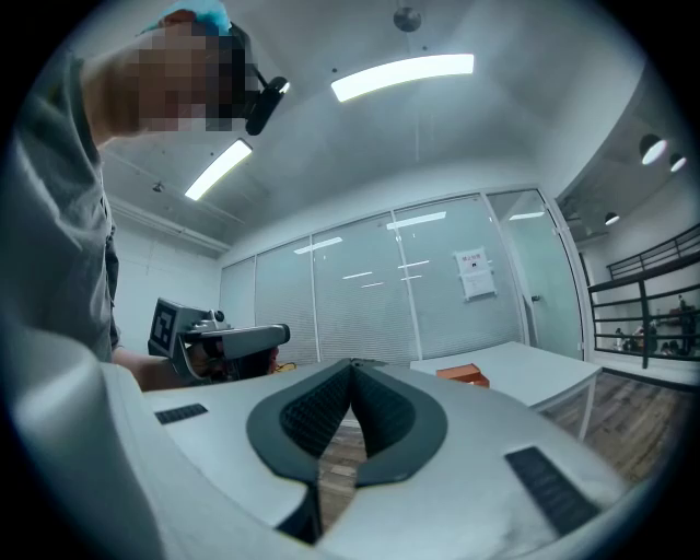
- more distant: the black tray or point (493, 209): black tray not visible
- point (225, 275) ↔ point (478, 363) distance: 3.9 m
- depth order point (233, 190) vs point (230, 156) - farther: point (233, 190)
